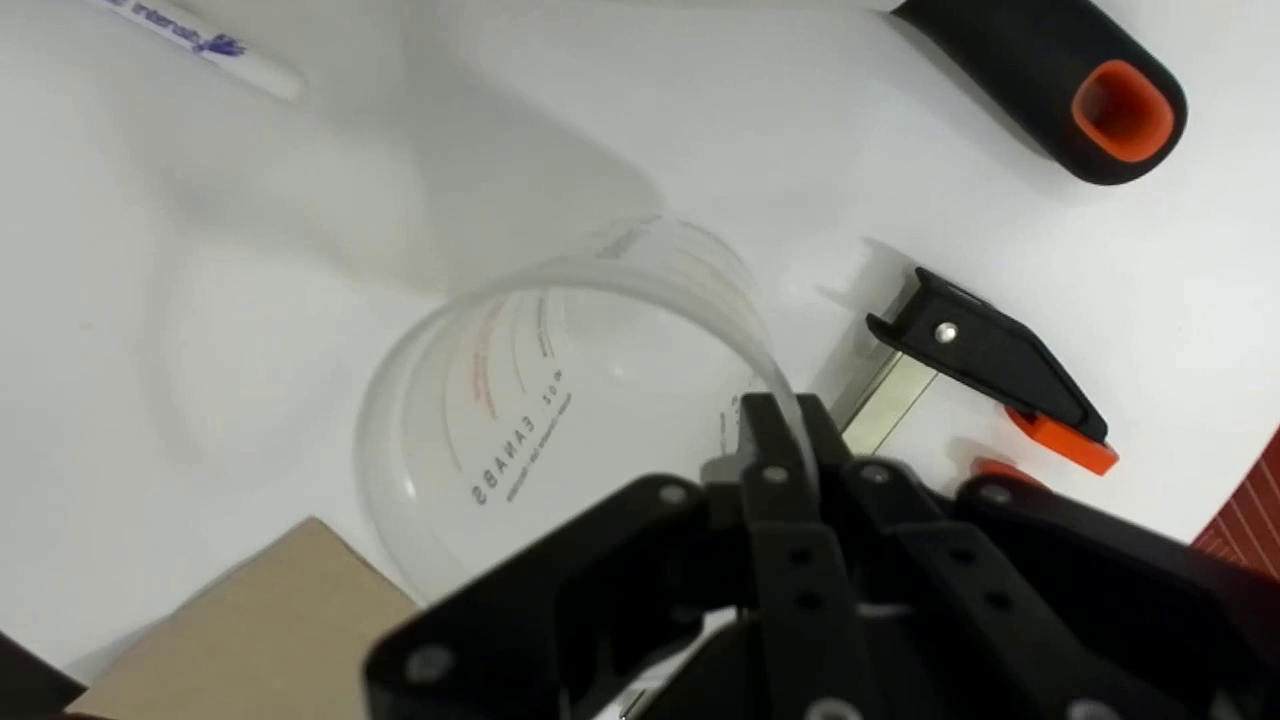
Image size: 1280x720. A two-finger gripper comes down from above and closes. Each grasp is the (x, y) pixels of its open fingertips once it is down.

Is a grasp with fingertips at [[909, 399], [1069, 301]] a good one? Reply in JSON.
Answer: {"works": true}

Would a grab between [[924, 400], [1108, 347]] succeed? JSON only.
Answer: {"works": true}

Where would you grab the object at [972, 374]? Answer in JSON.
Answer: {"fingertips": [[957, 403], [1053, 302]]}

